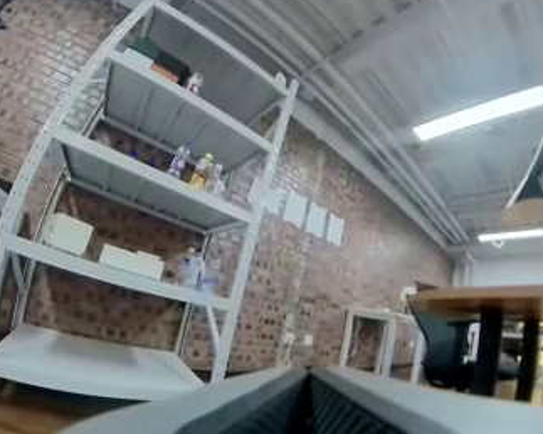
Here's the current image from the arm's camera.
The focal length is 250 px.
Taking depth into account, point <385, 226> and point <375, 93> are 1.5 m apart.
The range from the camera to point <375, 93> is 2.3 m.
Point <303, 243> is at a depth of 2.1 m.
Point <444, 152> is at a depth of 2.5 m.
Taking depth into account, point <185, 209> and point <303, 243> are 1.1 m apart.
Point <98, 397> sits 0.8 m from the camera.
